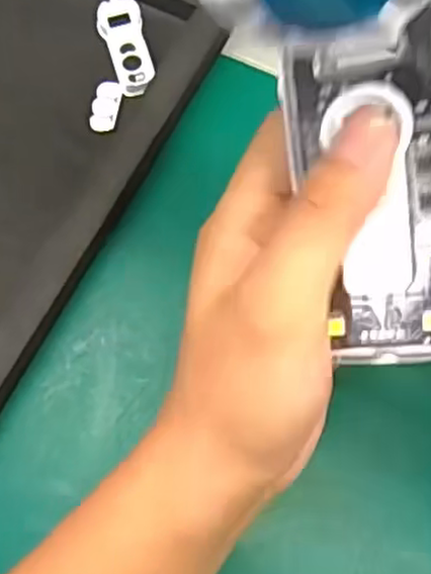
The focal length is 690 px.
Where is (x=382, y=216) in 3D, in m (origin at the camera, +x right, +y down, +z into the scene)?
(0.047, -0.019, 0.207)

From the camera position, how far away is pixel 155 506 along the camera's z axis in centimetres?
21.4

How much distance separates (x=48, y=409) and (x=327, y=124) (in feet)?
0.639

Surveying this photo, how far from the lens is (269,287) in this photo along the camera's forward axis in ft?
0.633

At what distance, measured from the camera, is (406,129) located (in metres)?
0.200

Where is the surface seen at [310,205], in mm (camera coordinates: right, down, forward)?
(25, -21, 192)

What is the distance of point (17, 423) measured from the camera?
1.046 feet

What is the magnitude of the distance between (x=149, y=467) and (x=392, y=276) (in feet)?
0.318

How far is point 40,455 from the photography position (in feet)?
1.039

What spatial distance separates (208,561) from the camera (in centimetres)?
23.0

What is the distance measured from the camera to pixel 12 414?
32.0 cm

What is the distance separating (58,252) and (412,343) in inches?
6.99

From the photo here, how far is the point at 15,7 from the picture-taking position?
38.2 centimetres

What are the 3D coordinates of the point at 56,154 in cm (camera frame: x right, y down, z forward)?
(-8.2, -6.7, 35.3)

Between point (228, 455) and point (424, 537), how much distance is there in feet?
0.513

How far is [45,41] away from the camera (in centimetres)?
37.5

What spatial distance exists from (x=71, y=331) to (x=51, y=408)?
0.040 metres
